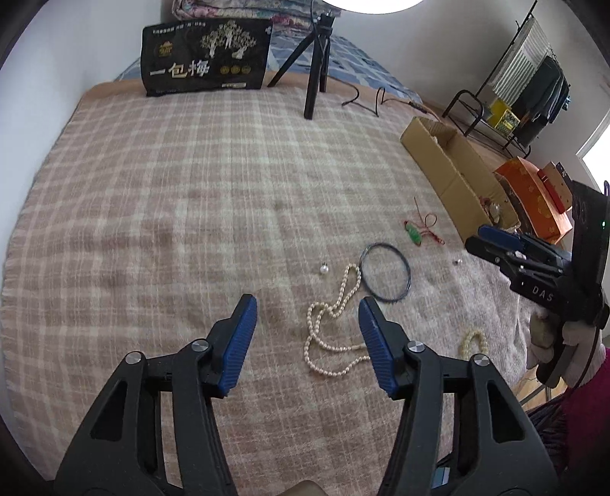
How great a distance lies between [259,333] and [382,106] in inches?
21.84

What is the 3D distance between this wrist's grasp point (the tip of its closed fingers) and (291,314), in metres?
0.078

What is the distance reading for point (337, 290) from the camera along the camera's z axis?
0.734 feet

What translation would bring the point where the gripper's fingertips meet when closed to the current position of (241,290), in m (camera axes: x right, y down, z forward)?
(-0.056, 0.010, 0.069)

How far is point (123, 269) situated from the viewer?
0.172m

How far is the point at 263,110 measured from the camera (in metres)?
0.345

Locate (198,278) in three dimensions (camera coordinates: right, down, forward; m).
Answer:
(-0.096, 0.034, 0.193)

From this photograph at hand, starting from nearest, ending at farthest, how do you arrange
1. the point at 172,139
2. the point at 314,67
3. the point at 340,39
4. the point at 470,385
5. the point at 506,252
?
the point at 470,385, the point at 506,252, the point at 172,139, the point at 314,67, the point at 340,39

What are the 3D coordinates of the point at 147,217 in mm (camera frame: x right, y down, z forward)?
(-164, -24, 203)

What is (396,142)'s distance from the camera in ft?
1.335

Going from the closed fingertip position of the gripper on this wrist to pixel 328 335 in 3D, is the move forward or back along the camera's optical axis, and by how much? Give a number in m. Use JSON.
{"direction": "forward", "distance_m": 0.070}

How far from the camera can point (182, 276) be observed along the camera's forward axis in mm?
189

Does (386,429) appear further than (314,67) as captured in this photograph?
No

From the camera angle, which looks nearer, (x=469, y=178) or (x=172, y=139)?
(x=172, y=139)

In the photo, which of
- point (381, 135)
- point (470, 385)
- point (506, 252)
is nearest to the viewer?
point (470, 385)

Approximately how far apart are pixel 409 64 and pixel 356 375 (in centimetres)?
209.9

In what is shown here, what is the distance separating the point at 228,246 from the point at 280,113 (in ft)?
0.860

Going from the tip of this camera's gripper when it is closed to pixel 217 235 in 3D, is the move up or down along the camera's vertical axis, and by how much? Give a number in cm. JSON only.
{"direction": "up", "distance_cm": 3.9}

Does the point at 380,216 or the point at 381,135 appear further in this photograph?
the point at 381,135

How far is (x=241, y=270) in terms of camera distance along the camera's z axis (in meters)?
0.208

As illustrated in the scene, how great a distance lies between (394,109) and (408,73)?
1554 millimetres

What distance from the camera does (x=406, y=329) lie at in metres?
0.219

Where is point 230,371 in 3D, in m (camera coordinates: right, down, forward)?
(-0.027, 0.047, 0.072)

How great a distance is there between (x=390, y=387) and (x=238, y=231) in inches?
7.73

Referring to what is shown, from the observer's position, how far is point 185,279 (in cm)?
18.9

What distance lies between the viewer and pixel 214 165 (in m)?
0.259

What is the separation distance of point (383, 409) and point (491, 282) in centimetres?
27.3
